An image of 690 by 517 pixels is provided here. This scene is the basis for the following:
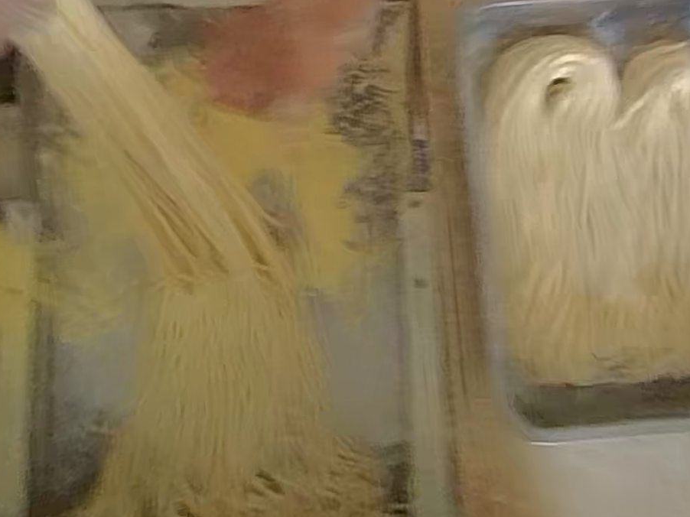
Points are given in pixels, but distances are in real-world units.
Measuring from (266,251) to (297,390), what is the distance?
146 mm

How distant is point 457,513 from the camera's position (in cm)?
56.7

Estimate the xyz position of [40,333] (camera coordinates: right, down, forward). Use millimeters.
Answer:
(-300, 73, 585)

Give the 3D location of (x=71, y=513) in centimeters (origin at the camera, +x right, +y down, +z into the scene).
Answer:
(-26.2, 24.2, 58.3)

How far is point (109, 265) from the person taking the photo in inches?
23.50

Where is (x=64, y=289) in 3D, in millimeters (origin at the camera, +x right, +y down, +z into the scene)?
(-281, 30, 590)

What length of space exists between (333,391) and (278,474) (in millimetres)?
96

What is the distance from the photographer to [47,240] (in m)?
0.581

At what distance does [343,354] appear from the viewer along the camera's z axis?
62.1 cm

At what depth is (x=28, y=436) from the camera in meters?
0.575

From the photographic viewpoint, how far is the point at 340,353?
62.1cm

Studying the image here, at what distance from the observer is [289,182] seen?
622 millimetres

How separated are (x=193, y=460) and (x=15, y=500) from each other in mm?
161

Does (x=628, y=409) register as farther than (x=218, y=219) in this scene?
No

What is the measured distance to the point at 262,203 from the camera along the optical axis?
620mm

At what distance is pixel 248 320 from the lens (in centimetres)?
61.7

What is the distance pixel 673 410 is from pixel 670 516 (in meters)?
0.107

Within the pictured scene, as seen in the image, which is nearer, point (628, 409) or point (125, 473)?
point (628, 409)

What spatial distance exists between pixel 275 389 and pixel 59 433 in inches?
8.34

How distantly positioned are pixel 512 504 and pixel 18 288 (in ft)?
1.692
